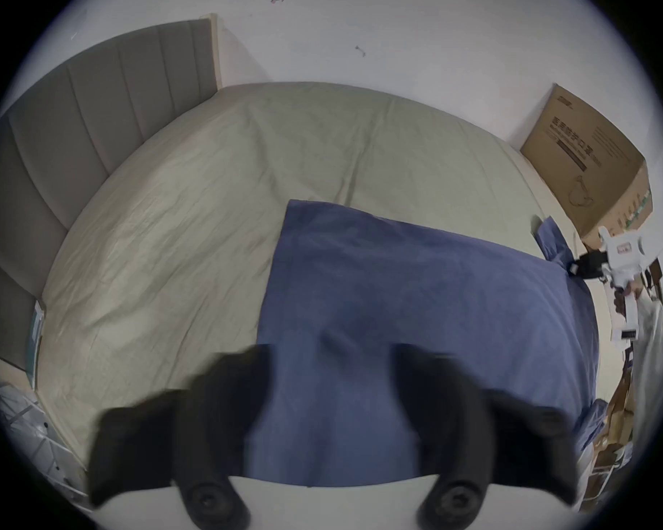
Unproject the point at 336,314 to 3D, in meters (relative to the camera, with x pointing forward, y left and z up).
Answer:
(0.171, -0.005, -0.042)

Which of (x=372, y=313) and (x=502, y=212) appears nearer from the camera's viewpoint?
(x=372, y=313)

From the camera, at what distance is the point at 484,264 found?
222mm

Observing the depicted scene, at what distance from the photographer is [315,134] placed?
0.326 meters

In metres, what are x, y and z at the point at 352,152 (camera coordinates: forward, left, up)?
(0.304, -0.034, 0.186)

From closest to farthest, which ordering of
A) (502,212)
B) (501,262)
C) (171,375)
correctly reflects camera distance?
(171,375), (501,262), (502,212)

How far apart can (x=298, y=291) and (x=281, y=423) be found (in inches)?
4.40

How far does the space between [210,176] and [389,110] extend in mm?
523

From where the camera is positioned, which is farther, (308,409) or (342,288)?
(342,288)

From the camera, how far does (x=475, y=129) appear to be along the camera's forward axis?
58.4cm

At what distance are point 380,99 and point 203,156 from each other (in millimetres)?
596

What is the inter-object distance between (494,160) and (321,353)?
676 mm

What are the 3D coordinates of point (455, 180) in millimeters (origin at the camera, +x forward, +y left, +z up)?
(311, -228, 154)

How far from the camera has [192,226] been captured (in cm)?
20.0

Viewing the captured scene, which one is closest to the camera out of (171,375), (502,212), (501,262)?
(171,375)

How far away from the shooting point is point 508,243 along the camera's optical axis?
25.0cm

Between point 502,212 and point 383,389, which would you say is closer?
point 383,389

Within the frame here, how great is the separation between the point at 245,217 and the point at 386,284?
166 millimetres

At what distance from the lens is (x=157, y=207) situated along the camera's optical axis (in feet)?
0.691

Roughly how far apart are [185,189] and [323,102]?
435mm

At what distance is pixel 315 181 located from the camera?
0.255 metres

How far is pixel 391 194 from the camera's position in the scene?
25.9 centimetres

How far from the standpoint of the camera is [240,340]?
0.495 ft
